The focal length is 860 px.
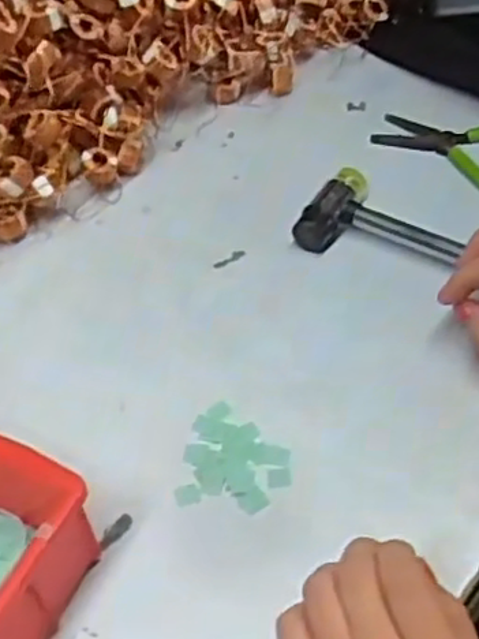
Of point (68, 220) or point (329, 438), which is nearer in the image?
point (329, 438)

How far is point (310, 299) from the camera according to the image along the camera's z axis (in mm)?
504

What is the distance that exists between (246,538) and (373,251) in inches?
7.69

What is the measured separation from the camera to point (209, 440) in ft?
1.46

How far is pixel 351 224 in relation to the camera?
526mm

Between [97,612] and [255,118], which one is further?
[255,118]

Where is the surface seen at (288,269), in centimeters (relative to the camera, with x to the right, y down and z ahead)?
(3.0, -3.0, 52.3)

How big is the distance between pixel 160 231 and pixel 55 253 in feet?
0.22

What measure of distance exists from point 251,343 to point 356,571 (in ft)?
0.58

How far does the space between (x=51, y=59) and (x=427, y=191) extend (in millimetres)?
255

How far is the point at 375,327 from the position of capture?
0.48m

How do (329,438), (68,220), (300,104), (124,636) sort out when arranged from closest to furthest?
(124,636) < (329,438) < (68,220) < (300,104)

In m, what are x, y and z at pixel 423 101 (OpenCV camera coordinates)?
(0.131, -0.154, 0.609)

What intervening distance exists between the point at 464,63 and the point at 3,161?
33.7 cm

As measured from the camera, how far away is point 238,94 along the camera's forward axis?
0.63 m

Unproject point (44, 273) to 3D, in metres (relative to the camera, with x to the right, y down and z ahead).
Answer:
(-0.119, -0.028, 0.530)

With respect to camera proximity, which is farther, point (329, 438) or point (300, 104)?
point (300, 104)

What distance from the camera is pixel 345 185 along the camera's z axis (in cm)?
53.3

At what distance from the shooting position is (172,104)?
0.62m

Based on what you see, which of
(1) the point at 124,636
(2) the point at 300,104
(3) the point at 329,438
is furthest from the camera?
(2) the point at 300,104

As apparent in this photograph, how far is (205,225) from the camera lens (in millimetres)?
548

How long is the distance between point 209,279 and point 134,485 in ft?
0.48

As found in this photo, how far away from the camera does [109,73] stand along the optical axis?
575 mm
